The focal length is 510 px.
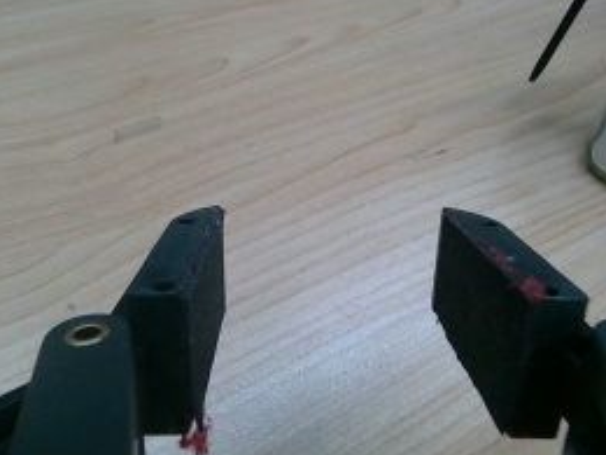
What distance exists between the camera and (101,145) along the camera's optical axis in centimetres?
20.9

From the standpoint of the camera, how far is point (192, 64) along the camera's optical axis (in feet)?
0.85

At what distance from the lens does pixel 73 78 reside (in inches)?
9.66

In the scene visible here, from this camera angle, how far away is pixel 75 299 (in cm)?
15.6

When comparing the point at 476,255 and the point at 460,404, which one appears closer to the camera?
the point at 476,255

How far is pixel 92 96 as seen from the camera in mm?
234

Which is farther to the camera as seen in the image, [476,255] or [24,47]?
[24,47]

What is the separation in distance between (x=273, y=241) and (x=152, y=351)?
10.7 centimetres

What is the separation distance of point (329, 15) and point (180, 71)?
0.11m

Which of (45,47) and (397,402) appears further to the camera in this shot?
(45,47)

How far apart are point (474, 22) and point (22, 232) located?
0.27 metres

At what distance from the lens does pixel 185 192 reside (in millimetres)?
192

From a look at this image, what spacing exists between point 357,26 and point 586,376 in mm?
267

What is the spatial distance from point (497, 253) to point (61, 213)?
0.508 feet

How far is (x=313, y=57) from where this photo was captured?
269 mm

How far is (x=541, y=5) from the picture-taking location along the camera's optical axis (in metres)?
0.33

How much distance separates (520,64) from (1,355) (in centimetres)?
27.3

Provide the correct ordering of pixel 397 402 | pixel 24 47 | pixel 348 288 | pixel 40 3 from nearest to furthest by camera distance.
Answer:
pixel 397 402 < pixel 348 288 < pixel 24 47 < pixel 40 3

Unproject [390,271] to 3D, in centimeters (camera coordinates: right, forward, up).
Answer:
(2.9, 17.0, -1.5)

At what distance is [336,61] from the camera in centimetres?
26.7

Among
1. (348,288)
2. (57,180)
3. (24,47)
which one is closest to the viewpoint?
(348,288)

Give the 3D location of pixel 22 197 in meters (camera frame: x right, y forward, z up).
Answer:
(-0.106, 0.187, 0.011)

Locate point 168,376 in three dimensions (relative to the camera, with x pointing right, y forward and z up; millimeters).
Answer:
(-20, 73, -22)
